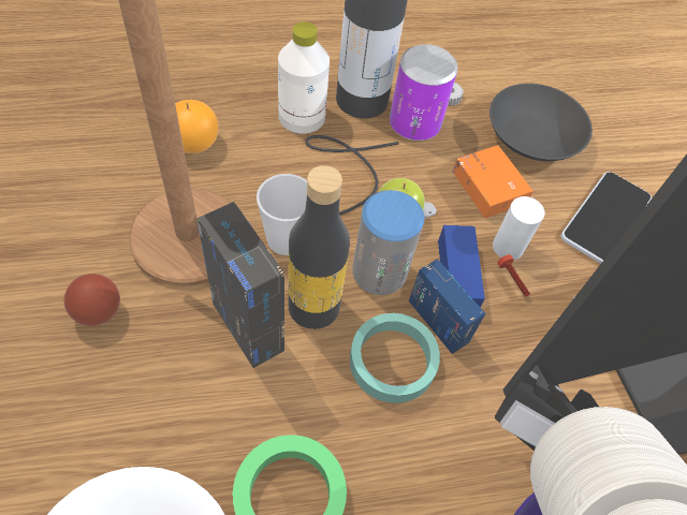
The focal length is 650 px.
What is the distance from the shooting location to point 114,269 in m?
0.761

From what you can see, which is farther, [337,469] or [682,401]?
[682,401]

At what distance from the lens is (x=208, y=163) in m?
0.856

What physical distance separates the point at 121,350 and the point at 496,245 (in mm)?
455

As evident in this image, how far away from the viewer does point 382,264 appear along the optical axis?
2.330 ft

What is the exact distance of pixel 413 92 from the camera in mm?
833

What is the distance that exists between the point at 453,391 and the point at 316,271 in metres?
0.212

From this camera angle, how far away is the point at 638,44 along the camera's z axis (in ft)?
3.467

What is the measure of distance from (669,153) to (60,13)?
36.20 inches

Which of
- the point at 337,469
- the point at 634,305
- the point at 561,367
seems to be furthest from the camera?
the point at 337,469

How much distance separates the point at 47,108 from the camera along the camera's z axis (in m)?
0.885

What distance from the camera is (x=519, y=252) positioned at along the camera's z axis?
0.798m

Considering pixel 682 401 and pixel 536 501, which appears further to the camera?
pixel 682 401

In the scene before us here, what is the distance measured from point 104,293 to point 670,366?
2.061 ft

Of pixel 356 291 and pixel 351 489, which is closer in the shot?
pixel 351 489

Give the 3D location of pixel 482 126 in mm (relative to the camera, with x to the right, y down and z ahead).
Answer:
(198, -187, 932)

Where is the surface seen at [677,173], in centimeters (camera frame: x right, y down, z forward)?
(17.8, -4.5, 34.9)

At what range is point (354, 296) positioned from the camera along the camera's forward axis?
0.767 meters

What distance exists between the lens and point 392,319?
728 millimetres

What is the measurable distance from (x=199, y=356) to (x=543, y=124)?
579 mm

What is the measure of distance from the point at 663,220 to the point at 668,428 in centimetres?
40.9

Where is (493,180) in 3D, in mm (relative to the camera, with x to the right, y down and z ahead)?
(193, -99, 843)

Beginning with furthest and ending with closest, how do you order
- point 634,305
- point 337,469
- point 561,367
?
point 337,469 > point 561,367 > point 634,305
